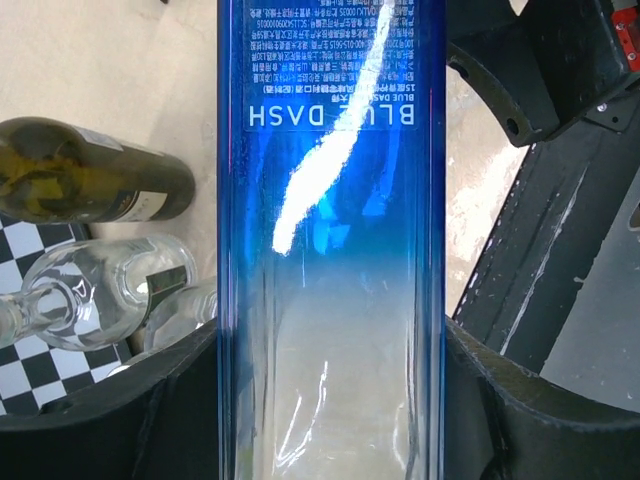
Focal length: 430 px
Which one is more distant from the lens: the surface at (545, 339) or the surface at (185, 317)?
surface at (545, 339)
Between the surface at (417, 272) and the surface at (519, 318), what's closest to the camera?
surface at (417, 272)
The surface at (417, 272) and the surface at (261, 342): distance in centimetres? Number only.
4.5
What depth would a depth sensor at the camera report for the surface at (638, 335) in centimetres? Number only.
43.5
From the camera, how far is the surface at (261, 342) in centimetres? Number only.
11.4
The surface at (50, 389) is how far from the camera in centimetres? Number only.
50.1
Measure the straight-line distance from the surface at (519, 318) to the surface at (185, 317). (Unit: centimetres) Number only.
34.1
